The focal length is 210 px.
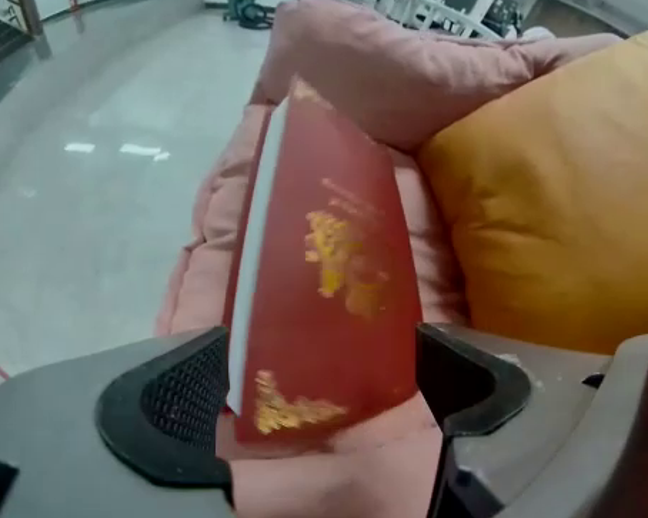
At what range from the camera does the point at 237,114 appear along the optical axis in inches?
34.55

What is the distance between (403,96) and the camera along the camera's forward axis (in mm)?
221

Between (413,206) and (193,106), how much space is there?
3.974 feet

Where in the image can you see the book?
[324,274]

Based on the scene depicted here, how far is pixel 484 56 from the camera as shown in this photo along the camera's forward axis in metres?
0.186

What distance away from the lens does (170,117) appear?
30.83 inches

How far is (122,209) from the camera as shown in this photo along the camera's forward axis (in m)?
0.592

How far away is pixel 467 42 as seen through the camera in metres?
0.187

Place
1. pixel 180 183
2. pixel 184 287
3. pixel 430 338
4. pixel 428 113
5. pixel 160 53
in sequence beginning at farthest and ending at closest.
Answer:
pixel 160 53, pixel 180 183, pixel 428 113, pixel 184 287, pixel 430 338

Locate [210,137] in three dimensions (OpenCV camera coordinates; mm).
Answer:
(-514, -529, 799)

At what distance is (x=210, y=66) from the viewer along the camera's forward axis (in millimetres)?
970

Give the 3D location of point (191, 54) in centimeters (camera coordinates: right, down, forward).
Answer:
(-96.8, -142.6, 97.5)

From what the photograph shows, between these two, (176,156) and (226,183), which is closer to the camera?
(226,183)

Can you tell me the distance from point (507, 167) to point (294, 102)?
228mm

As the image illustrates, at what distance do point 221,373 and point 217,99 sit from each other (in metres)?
1.314

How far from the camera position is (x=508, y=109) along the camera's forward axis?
17.6 centimetres

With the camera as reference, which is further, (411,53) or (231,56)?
(231,56)

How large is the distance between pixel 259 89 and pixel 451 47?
0.289 metres
